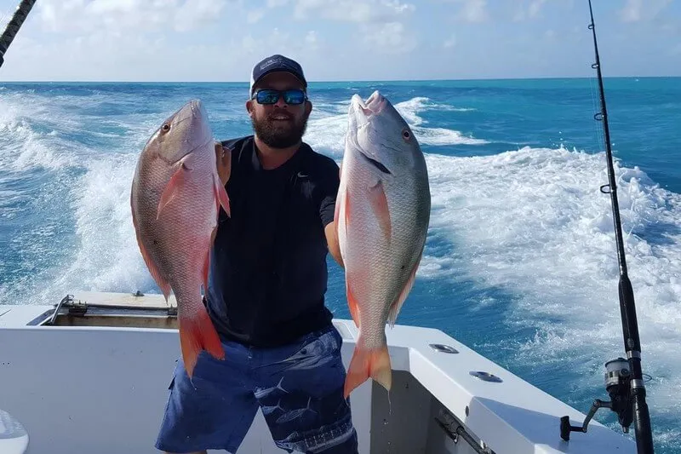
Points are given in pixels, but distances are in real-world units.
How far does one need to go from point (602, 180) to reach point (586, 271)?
4.86m

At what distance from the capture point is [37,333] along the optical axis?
297 centimetres

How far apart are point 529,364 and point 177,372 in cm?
440

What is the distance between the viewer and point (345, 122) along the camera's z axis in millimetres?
19672

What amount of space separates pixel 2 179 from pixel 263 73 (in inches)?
448

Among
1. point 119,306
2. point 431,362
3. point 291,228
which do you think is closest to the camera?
point 291,228

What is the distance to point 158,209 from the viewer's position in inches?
69.1

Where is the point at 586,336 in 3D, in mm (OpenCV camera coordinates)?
(2382, 1053, 6508)

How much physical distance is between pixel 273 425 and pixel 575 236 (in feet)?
27.0

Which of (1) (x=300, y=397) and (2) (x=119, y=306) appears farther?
(2) (x=119, y=306)

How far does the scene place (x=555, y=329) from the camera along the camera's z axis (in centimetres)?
672

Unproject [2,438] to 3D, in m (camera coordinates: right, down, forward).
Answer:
(-0.89, 0.56, 1.78)

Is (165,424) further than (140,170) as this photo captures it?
Yes

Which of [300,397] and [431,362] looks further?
[431,362]

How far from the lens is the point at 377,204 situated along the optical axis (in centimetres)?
171

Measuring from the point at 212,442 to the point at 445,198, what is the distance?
9707 millimetres

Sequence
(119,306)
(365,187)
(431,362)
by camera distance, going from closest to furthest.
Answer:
(365,187), (431,362), (119,306)

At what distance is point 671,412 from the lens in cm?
504

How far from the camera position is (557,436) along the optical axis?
2.31m

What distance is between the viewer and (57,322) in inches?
132

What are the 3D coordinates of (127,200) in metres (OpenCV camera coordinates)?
(-3.46, -0.43, 10.94)

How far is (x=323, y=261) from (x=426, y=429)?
4.46 ft

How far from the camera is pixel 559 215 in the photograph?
1052 cm
